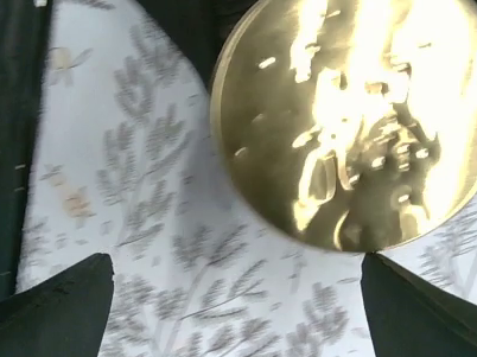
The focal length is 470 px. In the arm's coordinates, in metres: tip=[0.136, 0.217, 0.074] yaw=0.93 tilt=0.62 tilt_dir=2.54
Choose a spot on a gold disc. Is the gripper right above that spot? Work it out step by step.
Gold disc: pixel (361, 85)
Spot straight below the gripper: (242, 213)
Error right in the image ≈ 0.035 m
Error up in the image ≈ 0.056 m
Image right, in the arm's axes = (cos(yaw), sin(yaw)) = (cos(0.93), sin(0.93)) = (0.598, 0.802)
Image up, in the arm's axes = (-sin(yaw), cos(yaw)) = (-0.802, 0.598)
Move = error right × image right + error up × image up = 0.035 × (0.598, 0.802) + 0.056 × (-0.802, 0.598) = (-0.024, 0.062) m
Goal = tip + move = (0.136, 0.217) + (-0.024, 0.062) = (0.112, 0.279) m
Length of the move = √((-0.024)² + 0.062²) = 0.066 m
Lined up (within 0.02 m)? 0.066 ≥ 0.02, so no
